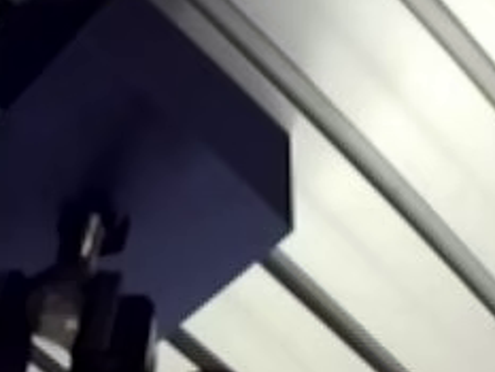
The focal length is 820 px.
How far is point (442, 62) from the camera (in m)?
0.256
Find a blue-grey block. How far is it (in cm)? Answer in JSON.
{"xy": [130, 128], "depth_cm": 20.1}
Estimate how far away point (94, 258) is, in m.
0.196
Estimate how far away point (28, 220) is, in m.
0.214
